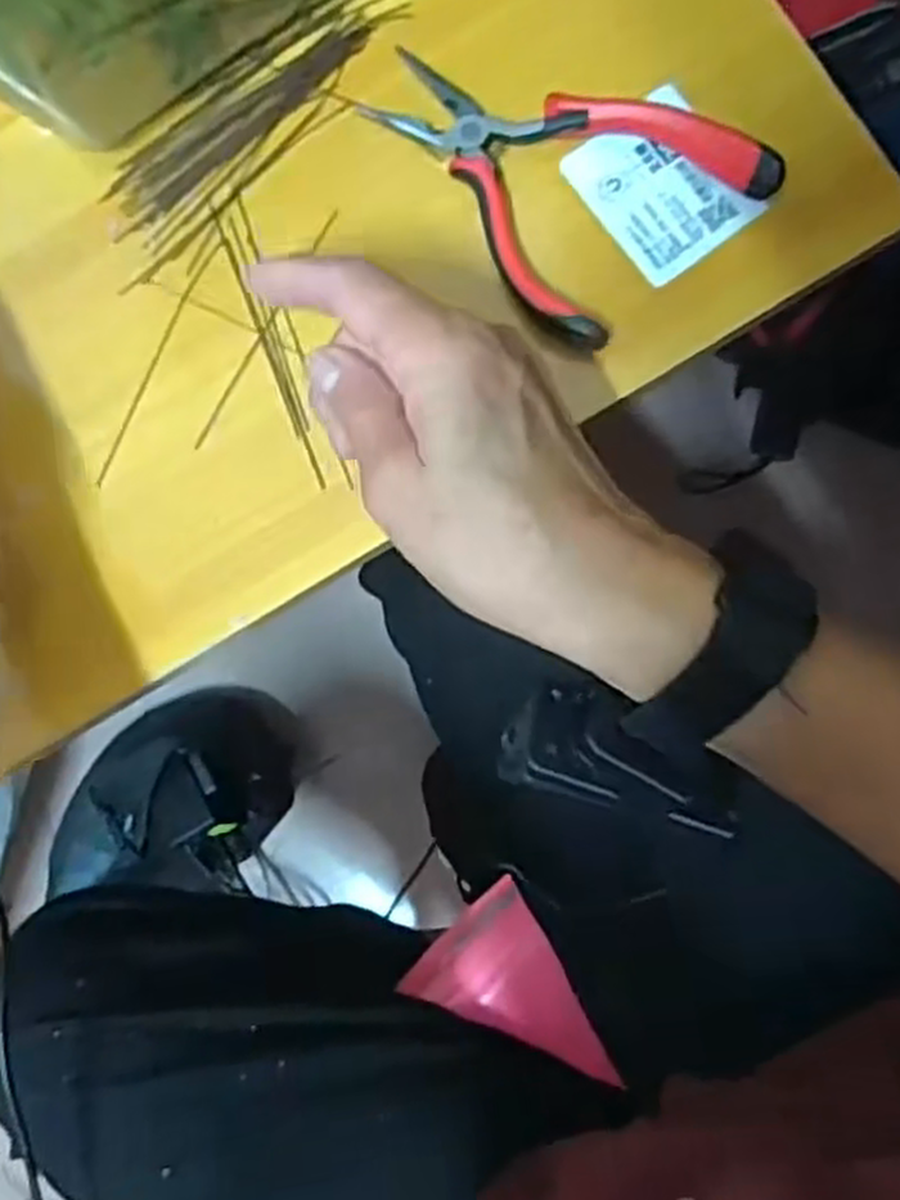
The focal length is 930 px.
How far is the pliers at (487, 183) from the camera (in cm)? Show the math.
Edge pixels: (361, 105), (582, 352)
Real size across the view ≈ 11.6 cm
Size in pixels = √((582 − 361)² + (352 − 105)²) = 331 px
Depth = focal length × real size ÷ size in pixels = 930 × 11.6 ÷ 331 = 32.6 cm
